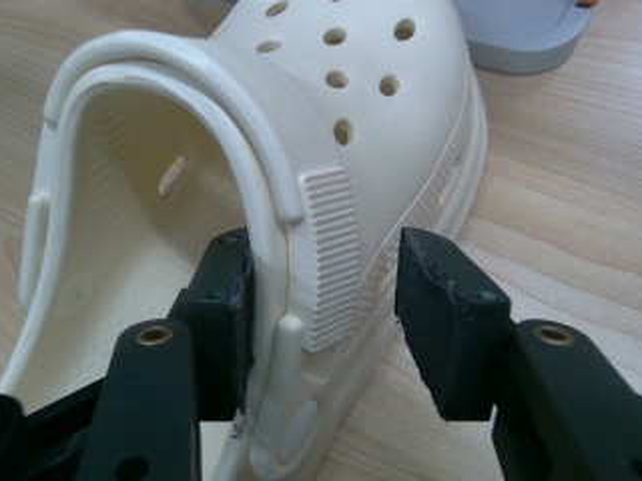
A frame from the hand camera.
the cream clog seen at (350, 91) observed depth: 0.11 meters
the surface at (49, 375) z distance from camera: 0.14 meters
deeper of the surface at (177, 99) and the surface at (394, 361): The surface at (394, 361)
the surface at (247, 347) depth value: 0.08 meters
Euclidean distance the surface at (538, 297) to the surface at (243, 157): 0.12 meters
